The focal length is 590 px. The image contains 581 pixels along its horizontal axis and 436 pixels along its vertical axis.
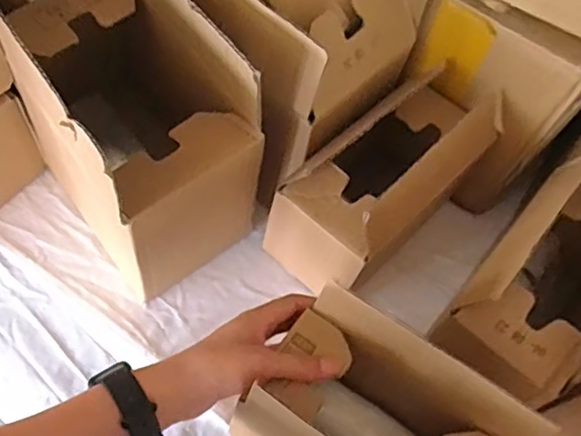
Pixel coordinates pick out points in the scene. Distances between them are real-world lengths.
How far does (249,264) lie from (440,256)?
7.49 inches

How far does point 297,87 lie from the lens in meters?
0.470

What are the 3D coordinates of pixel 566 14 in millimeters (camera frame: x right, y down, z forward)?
(188, -139, 467)

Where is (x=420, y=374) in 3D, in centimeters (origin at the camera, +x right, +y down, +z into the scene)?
(9.1, 11.1, 42.9)

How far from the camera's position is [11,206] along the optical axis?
57.8 centimetres

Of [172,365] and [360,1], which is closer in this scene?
[172,365]

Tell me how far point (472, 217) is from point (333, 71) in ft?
0.821

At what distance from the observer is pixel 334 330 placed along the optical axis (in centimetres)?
44.0

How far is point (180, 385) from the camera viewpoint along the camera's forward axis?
38.6 cm

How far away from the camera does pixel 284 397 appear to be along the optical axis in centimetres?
41.2

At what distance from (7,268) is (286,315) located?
29.1 centimetres

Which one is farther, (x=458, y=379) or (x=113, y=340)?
(x=113, y=340)

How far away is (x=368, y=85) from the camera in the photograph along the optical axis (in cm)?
52.2

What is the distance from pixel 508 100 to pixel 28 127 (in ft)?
1.380

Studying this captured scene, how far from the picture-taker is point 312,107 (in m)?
0.479

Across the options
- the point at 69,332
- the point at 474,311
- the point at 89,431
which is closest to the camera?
the point at 89,431

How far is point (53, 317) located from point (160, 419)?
0.668ft

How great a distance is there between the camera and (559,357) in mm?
449

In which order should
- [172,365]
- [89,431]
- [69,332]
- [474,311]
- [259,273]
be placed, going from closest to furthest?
[89,431] → [172,365] → [474,311] → [69,332] → [259,273]

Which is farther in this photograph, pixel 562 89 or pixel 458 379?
pixel 562 89

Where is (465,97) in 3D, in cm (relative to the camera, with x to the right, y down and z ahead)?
(14.6, -10.0, 55.1)

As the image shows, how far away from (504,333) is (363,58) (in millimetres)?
238

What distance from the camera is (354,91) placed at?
0.509m
